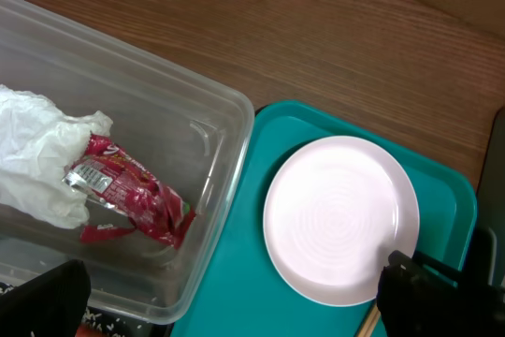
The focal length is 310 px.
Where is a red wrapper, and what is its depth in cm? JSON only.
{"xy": [112, 177], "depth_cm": 25.2}
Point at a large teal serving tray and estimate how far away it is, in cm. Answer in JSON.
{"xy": [247, 305], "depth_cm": 33.2}
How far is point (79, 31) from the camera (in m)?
0.218
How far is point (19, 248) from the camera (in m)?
0.278
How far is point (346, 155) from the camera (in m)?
0.347
